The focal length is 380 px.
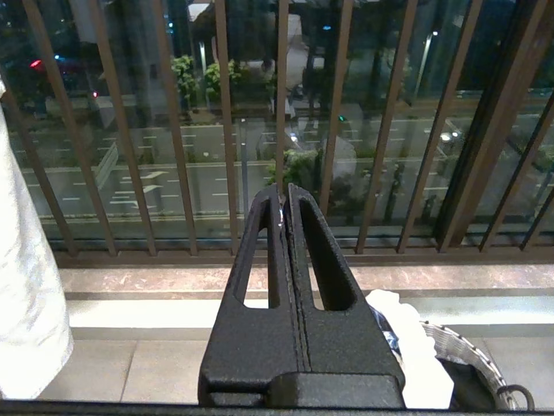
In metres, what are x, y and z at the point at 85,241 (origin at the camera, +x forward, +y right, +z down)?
(1.115, -0.591, 0.104)

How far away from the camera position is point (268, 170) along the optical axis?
0.999 metres

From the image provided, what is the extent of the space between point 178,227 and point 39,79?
20.34 inches

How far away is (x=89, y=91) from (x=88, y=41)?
113 mm

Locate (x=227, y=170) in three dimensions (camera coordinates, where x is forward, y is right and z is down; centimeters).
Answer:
(98.6, -13.2, -9.8)

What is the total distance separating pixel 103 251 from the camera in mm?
1125

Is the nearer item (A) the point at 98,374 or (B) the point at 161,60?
(B) the point at 161,60

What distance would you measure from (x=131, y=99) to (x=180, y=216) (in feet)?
1.189

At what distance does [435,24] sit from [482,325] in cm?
90.2

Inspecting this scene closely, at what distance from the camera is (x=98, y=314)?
113.5 cm

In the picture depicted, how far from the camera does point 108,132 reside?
2.959 feet

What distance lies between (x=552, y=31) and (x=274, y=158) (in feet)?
2.093

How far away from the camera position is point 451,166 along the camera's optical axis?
3.359 feet

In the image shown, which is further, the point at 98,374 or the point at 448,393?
the point at 98,374

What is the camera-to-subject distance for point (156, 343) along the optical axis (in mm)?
1206

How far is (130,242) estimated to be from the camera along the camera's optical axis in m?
1.127

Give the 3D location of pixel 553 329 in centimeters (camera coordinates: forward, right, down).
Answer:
(123.4, 85.9, 38.0)

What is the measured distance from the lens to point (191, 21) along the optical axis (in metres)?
0.762

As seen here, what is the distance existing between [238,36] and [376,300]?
65.9 centimetres

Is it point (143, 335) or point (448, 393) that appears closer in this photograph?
point (448, 393)

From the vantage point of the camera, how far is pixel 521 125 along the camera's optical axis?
95.3 centimetres
